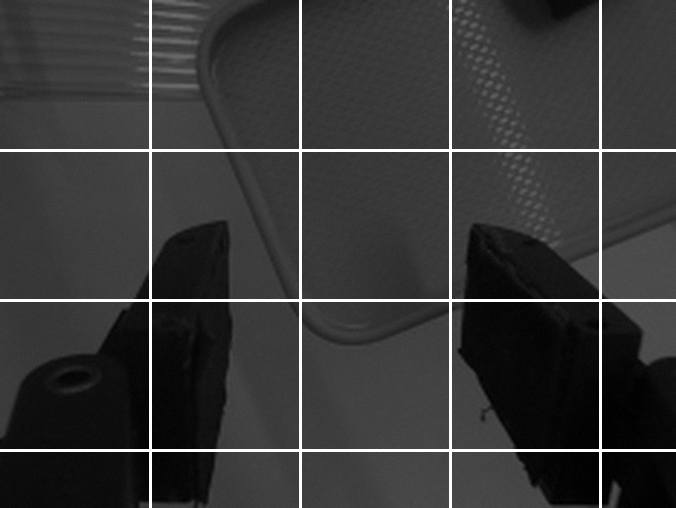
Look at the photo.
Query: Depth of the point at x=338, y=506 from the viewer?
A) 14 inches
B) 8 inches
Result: B) 8 inches
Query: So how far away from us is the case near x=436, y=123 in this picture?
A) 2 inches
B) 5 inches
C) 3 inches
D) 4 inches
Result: B) 5 inches
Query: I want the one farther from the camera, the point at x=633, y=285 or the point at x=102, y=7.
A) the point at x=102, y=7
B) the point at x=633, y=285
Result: B) the point at x=633, y=285
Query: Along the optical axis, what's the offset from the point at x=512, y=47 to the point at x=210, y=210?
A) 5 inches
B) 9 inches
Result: A) 5 inches
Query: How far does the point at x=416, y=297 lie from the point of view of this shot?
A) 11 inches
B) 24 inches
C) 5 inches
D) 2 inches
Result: C) 5 inches
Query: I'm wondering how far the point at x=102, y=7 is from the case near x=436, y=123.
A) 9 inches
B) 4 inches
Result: A) 9 inches
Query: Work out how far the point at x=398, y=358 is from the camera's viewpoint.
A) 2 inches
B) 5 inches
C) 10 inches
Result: C) 10 inches
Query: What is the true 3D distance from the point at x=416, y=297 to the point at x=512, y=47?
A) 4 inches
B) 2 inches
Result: B) 2 inches
